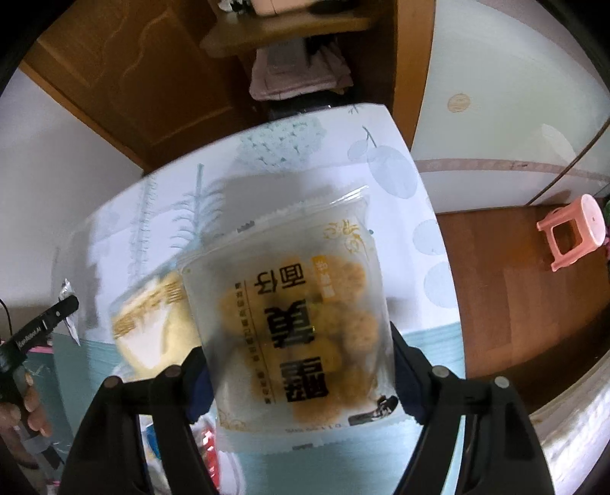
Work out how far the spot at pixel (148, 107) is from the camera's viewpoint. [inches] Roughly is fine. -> around 29 inches
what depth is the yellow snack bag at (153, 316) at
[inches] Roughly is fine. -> around 6 inches
